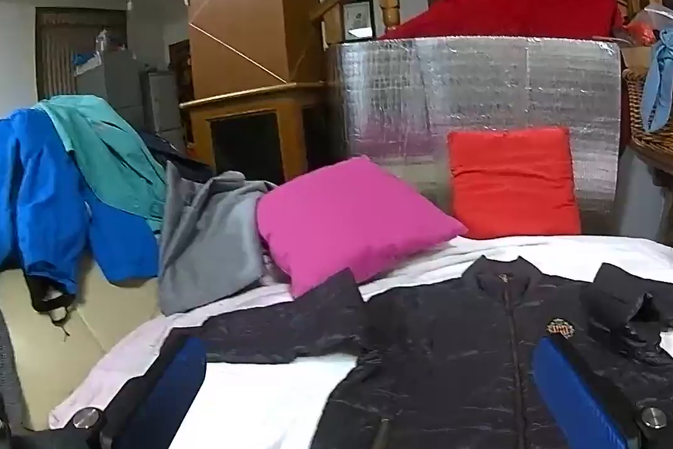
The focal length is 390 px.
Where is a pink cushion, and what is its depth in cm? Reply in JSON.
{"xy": [351, 214], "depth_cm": 82.9}
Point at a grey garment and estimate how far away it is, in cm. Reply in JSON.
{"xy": [211, 248], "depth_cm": 84.3}
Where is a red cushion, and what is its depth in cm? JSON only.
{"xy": [511, 180], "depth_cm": 110.5}
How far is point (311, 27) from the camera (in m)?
1.240
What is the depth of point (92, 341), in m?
0.565
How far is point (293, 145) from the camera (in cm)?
117.6
